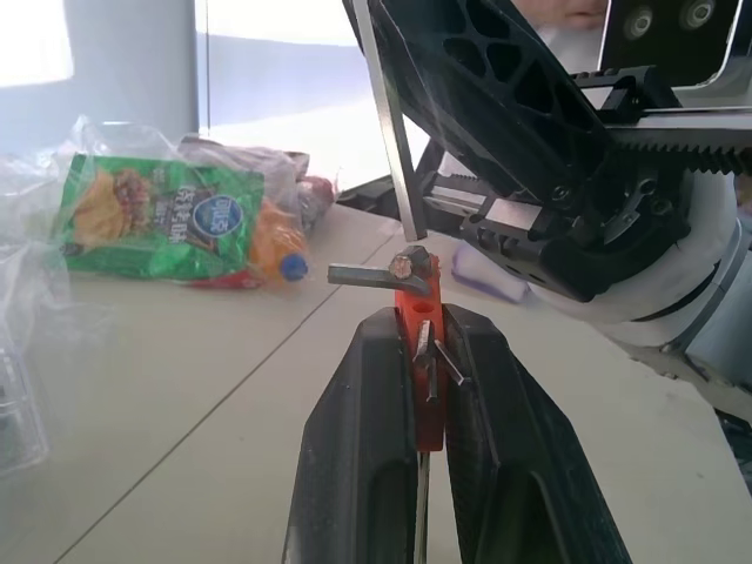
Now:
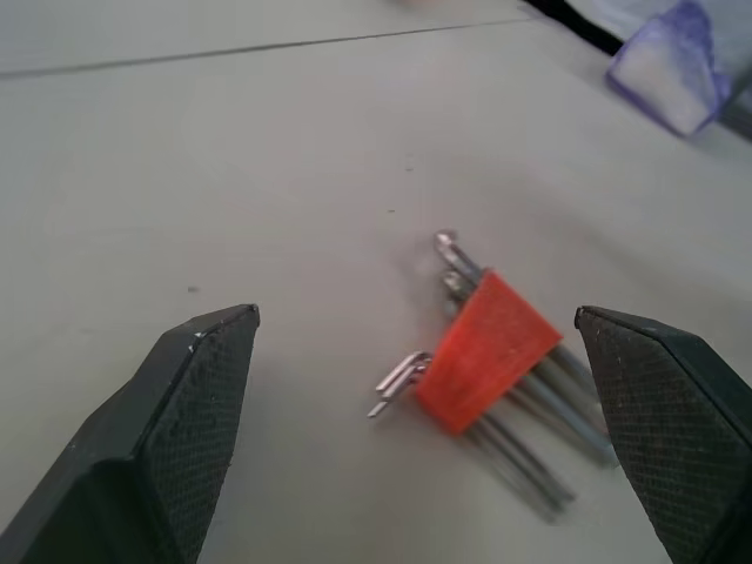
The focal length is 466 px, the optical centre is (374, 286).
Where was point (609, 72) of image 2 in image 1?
[452, 271]
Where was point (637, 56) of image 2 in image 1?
[466, 261]
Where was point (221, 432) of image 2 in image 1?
on the gripper
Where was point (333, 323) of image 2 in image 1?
out of view
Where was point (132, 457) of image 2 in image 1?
on the gripper
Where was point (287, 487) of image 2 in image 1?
out of view
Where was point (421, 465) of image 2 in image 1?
out of view
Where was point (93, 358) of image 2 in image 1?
out of view
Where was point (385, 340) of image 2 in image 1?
out of view
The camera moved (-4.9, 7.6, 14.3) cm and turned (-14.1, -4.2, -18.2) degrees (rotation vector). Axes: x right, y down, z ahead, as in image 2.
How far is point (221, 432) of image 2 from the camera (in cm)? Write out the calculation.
In image 1: it moves with the camera, so can't triangulate
Depth ≈ 7.7 cm
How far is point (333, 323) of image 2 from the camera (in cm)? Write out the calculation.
In image 1: out of view, so can't triangulate
Depth ≈ 12.1 cm
